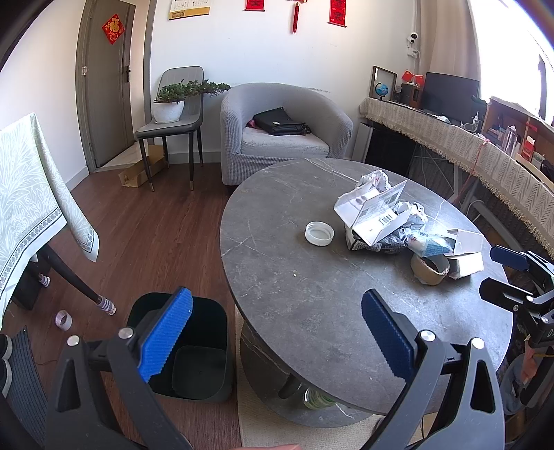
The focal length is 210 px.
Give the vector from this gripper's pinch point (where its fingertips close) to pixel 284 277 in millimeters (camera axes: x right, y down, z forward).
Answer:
(8, 8, 55)

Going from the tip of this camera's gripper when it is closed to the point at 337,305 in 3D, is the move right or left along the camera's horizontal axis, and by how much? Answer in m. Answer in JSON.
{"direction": "right", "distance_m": 0.053}

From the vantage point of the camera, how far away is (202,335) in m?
0.52

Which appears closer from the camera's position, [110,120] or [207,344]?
[207,344]

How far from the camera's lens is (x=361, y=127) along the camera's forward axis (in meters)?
1.46

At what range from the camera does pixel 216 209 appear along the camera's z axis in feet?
3.76

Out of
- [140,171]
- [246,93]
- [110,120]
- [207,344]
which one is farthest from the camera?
[110,120]

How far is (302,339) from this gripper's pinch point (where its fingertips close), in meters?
0.05

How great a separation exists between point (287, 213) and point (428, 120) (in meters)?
1.15

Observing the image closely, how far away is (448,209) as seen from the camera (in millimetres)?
339

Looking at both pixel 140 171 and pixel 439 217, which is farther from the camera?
pixel 140 171

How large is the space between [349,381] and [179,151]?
1.83 meters

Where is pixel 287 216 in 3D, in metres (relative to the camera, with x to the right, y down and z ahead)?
(0.014, -0.016, 0.259)

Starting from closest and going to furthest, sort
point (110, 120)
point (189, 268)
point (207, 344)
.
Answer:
point (207, 344) < point (189, 268) < point (110, 120)

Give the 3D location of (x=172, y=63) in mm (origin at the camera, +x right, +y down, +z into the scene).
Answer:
(-768, -1247, 1090)

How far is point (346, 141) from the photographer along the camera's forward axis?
1.04 m

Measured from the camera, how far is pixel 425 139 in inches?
34.78

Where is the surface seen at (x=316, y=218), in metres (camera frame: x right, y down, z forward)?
(0.050, -0.013, 0.260)

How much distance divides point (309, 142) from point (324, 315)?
1.08m

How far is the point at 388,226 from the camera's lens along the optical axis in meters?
0.20

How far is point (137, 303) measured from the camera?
37.2 centimetres

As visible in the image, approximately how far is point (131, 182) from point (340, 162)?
4.905ft

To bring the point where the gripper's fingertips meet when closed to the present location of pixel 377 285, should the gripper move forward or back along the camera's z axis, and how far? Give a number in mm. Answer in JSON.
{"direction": "forward", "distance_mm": 53}

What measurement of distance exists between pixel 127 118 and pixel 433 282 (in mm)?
2977

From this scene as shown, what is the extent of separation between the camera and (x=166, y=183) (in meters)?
1.35

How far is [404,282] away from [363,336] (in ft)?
0.28

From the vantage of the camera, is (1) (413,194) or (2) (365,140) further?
(2) (365,140)
